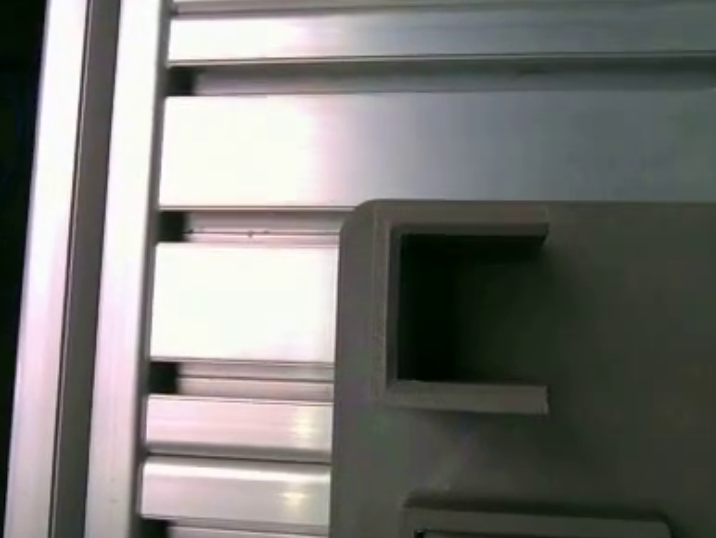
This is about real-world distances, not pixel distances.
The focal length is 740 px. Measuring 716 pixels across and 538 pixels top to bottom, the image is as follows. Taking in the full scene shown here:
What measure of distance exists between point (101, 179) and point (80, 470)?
77 mm

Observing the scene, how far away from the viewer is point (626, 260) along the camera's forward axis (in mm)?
170

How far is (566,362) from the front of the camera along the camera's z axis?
0.170 metres

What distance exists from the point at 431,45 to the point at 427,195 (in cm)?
4.0

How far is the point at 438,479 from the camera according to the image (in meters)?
0.172

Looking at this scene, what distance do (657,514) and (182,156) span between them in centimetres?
14.6

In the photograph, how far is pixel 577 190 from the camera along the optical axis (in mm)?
178

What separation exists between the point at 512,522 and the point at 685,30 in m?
0.126

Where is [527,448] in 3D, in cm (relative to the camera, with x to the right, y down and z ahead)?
(4.0, 4.2, 16.9)

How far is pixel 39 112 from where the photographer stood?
0.201 m

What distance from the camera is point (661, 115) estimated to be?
177 mm

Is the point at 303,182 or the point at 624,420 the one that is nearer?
the point at 624,420

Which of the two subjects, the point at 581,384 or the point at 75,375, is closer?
the point at 581,384

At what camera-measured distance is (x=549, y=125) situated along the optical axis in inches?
7.11

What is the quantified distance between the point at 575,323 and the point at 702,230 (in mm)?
37

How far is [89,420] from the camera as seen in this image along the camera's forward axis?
0.194 m

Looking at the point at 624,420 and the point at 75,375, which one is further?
the point at 75,375

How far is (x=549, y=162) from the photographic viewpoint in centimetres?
18.0

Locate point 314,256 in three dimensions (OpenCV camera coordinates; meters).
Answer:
(-0.011, -0.003, 0.187)

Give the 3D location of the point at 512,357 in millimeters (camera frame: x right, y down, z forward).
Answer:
(37, 21, 172)
